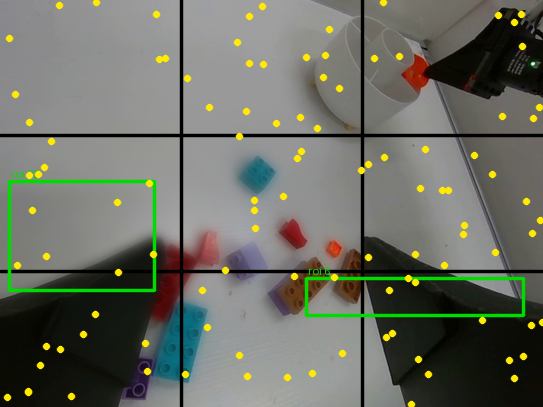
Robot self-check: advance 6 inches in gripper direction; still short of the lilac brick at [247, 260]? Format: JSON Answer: {"answer": false}
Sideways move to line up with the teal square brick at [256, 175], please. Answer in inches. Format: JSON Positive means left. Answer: {"left_in": 0.5}
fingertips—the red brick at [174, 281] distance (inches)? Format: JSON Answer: {"answer_in": 7.3}
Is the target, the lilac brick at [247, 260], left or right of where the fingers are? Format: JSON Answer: {"answer": "left"}
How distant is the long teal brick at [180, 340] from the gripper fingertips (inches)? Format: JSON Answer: {"answer_in": 7.4}
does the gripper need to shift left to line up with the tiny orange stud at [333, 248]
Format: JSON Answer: {"answer": false}
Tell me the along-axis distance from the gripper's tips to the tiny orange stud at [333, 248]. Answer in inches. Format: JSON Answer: {"answer_in": 5.9}
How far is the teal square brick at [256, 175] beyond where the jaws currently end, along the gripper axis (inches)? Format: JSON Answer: {"answer_in": 7.6}
